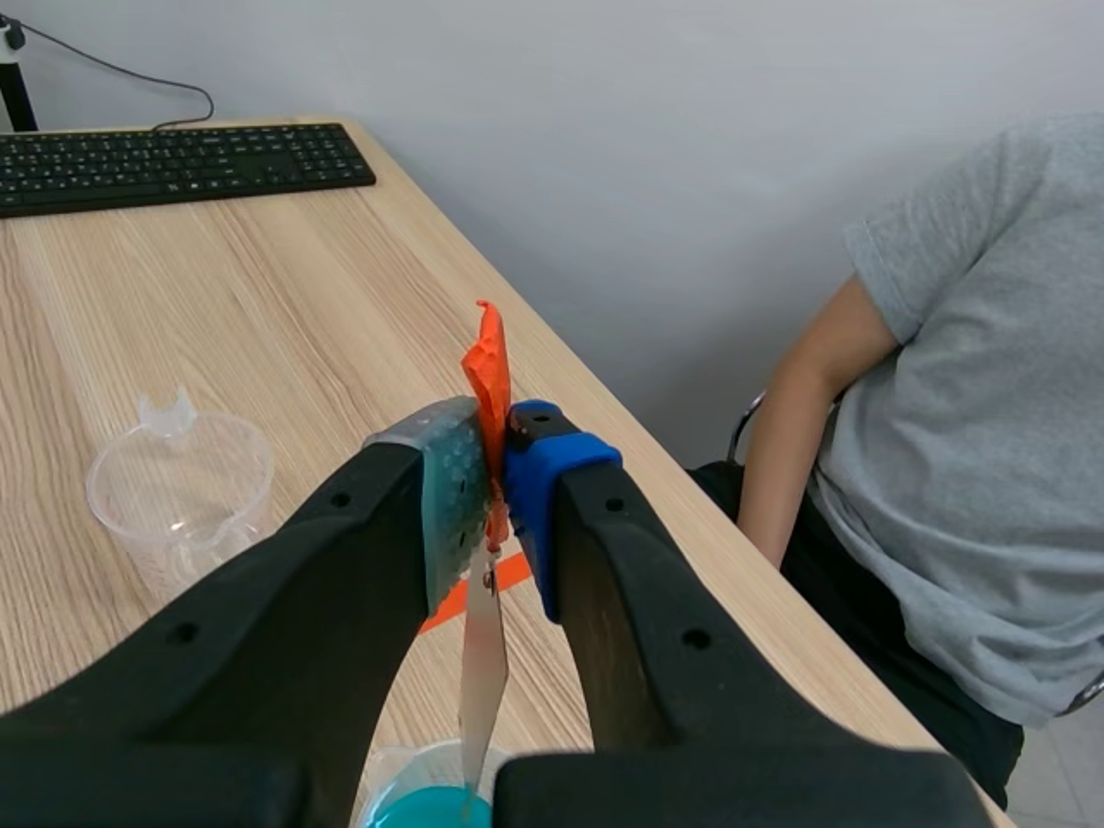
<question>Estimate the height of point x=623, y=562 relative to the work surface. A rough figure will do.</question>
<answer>36 cm</answer>
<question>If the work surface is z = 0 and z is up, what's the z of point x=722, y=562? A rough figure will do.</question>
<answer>0 cm</answer>
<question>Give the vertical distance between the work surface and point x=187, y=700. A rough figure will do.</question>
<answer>36 cm</answer>
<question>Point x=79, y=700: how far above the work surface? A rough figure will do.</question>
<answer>36 cm</answer>
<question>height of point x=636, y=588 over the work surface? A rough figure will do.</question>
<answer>36 cm</answer>
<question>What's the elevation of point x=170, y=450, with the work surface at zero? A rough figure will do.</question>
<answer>5 cm</answer>
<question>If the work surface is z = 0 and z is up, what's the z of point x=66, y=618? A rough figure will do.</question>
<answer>0 cm</answer>
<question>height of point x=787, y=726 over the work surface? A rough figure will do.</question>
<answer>37 cm</answer>
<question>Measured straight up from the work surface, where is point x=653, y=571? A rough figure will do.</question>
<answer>36 cm</answer>
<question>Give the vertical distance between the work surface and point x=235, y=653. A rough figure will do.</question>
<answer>36 cm</answer>
